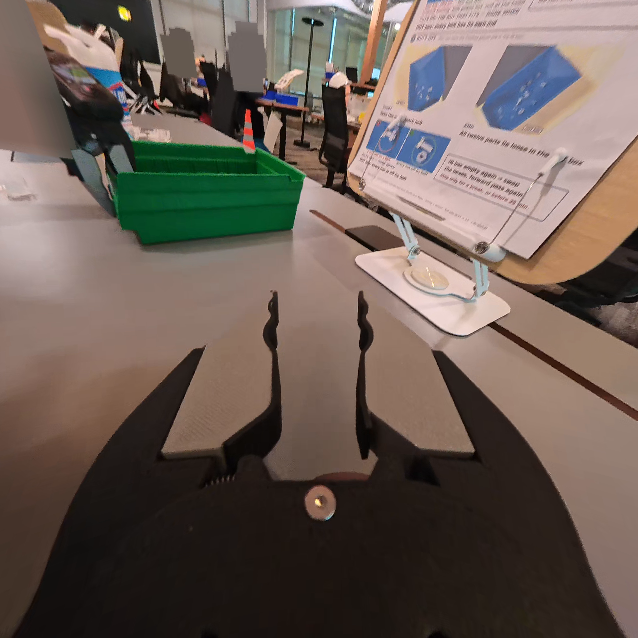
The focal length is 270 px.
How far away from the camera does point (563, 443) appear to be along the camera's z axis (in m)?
0.25

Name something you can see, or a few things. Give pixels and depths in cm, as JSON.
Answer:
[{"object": "pale grey table", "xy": [172, 293], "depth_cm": 33.5}]

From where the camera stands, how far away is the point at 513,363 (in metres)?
0.33

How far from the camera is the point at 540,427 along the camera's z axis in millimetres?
264

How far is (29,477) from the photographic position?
0.17 m

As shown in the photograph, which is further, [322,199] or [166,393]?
[322,199]

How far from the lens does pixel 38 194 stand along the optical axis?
491 millimetres

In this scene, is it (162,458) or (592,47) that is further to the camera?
(592,47)

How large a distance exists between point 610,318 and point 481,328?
2583mm

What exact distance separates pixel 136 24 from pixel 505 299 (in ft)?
22.43

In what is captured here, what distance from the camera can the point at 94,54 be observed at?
549 millimetres

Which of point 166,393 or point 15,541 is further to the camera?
point 15,541

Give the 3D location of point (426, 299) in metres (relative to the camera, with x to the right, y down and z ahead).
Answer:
(0.164, -0.030, 0.407)

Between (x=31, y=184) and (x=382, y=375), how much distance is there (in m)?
0.77

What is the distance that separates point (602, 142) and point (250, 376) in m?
0.31

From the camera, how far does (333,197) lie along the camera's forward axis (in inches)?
29.42

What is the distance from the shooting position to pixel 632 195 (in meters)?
0.20

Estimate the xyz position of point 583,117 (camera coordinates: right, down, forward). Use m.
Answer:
(0.214, -0.163, 0.217)
